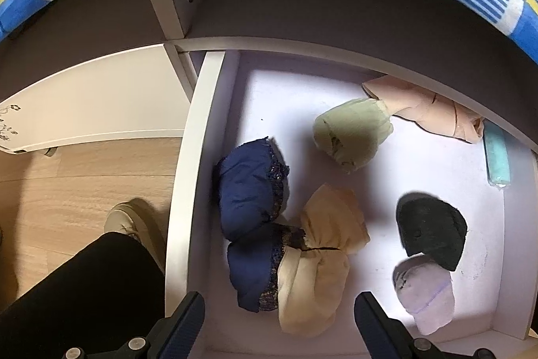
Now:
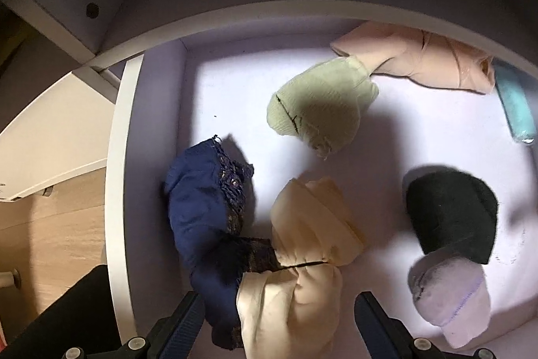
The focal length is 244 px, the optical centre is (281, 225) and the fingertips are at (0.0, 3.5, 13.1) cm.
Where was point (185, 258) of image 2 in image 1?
[231, 230]
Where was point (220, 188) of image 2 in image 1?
[269, 179]
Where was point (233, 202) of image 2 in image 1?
[277, 192]
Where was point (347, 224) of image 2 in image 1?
[361, 224]
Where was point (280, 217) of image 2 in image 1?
[313, 211]
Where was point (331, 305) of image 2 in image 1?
[340, 282]
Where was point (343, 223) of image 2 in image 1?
[358, 223]
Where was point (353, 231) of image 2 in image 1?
[363, 230]
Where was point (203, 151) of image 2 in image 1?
[260, 147]
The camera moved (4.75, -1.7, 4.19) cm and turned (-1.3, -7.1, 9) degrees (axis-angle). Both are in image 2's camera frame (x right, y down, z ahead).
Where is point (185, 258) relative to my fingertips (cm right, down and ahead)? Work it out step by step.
Same point in image 1: (231, 230)
Lens distortion: small
Without the rotation = (231, 230) rotated by (1.3, 7.1, -9) degrees = (263, 230)
Parallax in x = 263 − 185 = 78 px
Pixels from centre = 263 − 281 = -18 px
Depth = (focal length × move right − pixels from centre × move ahead) ÷ parallax = (244 × 4.75 − (-18) × 4.19) ÷ 78 = (1159 − (-75.42)) ÷ 78 = 1234.42 ÷ 78 = 15.8 cm
Right of the camera ≈ -6.6 cm
Down from the camera ≈ 2.3 cm
From the fingertips = (right, down, depth) − fingertips = (-6.6, 2.3, 15.8) − (0.0, 3.5, 13.1) = (-6.6, -1.2, 2.7) cm
Between the fingers? no
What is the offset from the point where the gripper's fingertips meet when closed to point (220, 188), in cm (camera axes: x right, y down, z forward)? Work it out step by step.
Same point in image 1: (269, 179)
Lens distortion: small
Without the rotation = (269, 179) rotated by (1.3, 7.1, -9) degrees = (292, 173)
Parallax in x = 292 − 220 = 72 px
Pixels from centre = 292 − 281 = 11 px
Depth = (focal length × move right − pixels from centre × move ahead) ÷ parallax = (244 × 4.75 − 11 × 4.19) ÷ 72 = (1159 − 46.09) ÷ 72 = 1112.91 ÷ 72 = 15.5 cm
Right of the camera = (x − centre x) × depth ÷ focal length = (220 − 281) × 15.5 ÷ 244 = -3.9 cm
Down from the camera = (y − centre y) × depth ÷ focal length = (188 − 225) × 15.5 ÷ 244 = -2.4 cm
From the fingertips = (right, down, depth) − fingertips = (-3.9, -2.4, 15.5) − (0.0, 3.5, 13.1) = (-3.9, -5.9, 2.4) cm
Between the fingers? no
